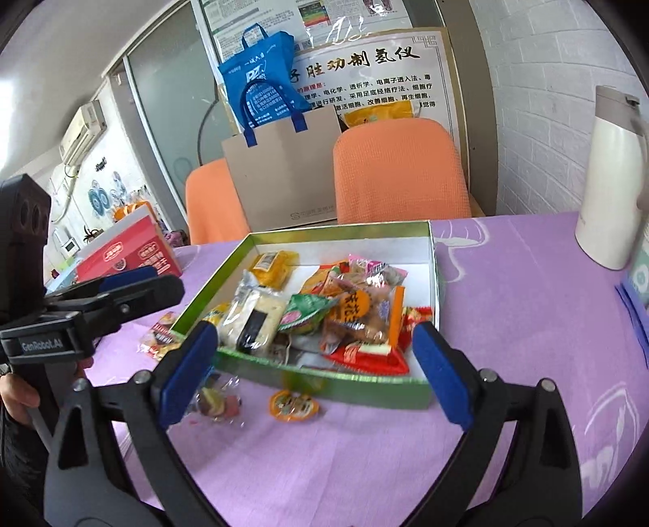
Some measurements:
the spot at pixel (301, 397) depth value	207 mm
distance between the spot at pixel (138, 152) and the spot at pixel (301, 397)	1773 mm
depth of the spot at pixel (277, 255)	365 mm
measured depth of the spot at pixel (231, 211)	953 mm
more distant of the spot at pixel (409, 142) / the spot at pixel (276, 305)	The spot at pixel (409, 142)
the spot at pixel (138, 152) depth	1270 mm
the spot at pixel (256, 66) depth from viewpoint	714 mm
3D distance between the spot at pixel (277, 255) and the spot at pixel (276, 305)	125 mm
